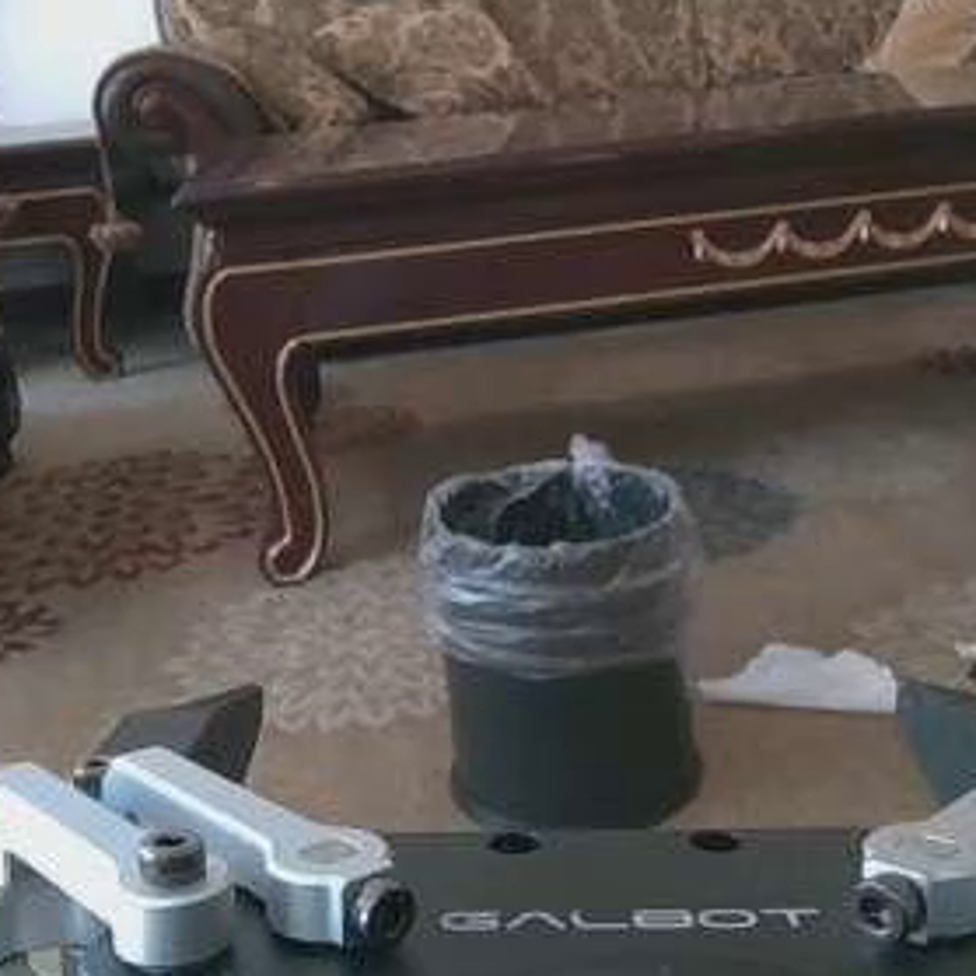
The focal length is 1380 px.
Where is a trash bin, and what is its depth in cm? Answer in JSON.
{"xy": [557, 568], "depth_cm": 108.4}
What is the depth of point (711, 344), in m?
2.750
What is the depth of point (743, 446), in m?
2.114
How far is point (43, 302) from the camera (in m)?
3.521
